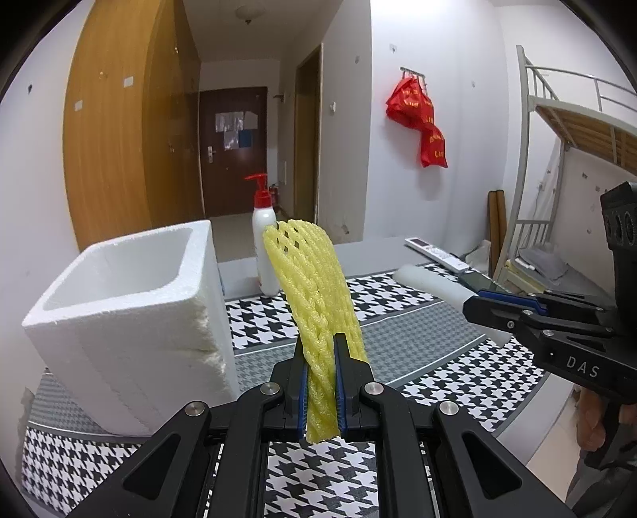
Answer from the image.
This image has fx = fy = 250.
Query: Give me the depth of the spot at pixel column 416, row 197. (in feet) No need to be exact. Use a full sentence.
Result: Looking through the camera, the spot at pixel column 416, row 197 is about 5 ft away.
Query: What's the depth of the spot at pixel column 188, row 103 in this frame, in feet? No need to be exact. Use a full sentence.
Result: From the lens, the spot at pixel column 188, row 103 is about 6 ft away.
Query: Camera-wise, the spot at pixel column 441, row 140 or the spot at pixel column 494, row 198, which is closer? Use a full sentence.
Result: In this photo, of the spot at pixel column 441, row 140 and the spot at pixel column 494, row 198, the one closer to the camera is the spot at pixel column 441, row 140.
Query: From the camera's viewpoint, is the spot at pixel column 392, row 120 closer in than the spot at pixel column 174, row 323? True or false?
Result: false
Query: Determine the distance from the spot at pixel column 494, row 198 to the spot at pixel column 392, row 120. (in feet) No need to be exact. Use a full sentence.
Result: The estimated distance from the spot at pixel column 392, row 120 to the spot at pixel column 494, row 198 is 4 ft.
Query: Find the distance between the spot at pixel column 344, row 161 and the camera. (in feet) No need to be exact. Use a full sentence.
Result: The spot at pixel column 344, row 161 lies at roughly 5 ft from the camera.
Query: Could you work out the distance between the spot at pixel column 174, row 323 and the spot at pixel column 441, row 140, in feet? No need to be exact. Use a full sentence.
Result: The spot at pixel column 441, row 140 lies at a distance from the spot at pixel column 174, row 323 of about 6 ft.
